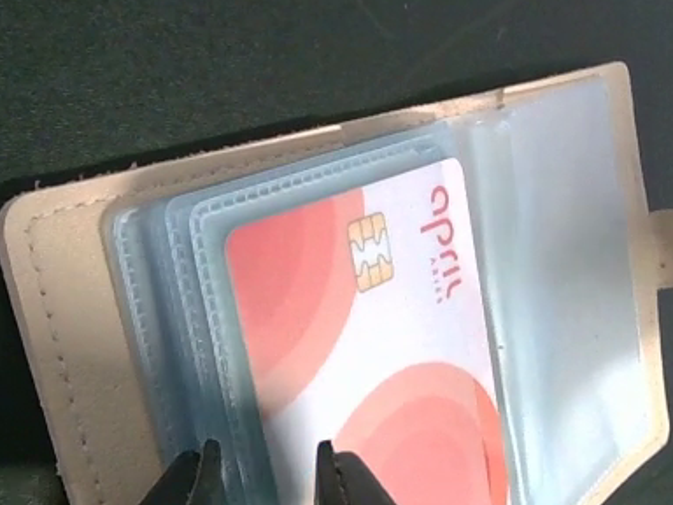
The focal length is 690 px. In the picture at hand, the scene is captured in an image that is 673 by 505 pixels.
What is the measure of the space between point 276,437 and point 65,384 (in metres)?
0.03

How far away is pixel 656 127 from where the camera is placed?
202 millimetres

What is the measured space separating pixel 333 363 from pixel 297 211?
2.4cm

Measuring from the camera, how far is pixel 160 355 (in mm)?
92

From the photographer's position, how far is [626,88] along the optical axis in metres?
0.18

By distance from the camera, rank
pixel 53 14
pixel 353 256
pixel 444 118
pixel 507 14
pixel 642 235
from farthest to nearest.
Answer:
pixel 642 235, pixel 507 14, pixel 444 118, pixel 353 256, pixel 53 14

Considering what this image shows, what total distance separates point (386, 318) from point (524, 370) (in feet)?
0.16

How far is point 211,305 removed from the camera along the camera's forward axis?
9.2 centimetres

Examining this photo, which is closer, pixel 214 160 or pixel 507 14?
pixel 214 160

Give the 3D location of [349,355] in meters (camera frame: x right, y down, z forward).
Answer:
(0.002, 0.016, 0.108)

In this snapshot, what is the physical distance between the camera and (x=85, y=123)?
0.295 feet

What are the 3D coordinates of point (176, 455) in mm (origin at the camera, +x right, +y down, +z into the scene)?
(-23, 28, 94)

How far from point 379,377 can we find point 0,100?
0.07 metres

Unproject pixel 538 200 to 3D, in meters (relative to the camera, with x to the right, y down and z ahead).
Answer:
(0.042, -0.011, 0.151)

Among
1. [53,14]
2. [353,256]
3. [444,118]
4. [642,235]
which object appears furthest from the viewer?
[642,235]

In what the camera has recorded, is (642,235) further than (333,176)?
Yes

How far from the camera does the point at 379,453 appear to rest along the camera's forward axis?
11.4 cm

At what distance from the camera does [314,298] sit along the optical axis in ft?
0.34

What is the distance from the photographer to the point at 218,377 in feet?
0.30

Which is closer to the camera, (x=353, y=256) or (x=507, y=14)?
(x=353, y=256)

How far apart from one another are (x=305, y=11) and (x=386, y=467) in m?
0.08

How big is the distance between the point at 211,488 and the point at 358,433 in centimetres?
3.4

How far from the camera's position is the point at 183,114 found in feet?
0.33
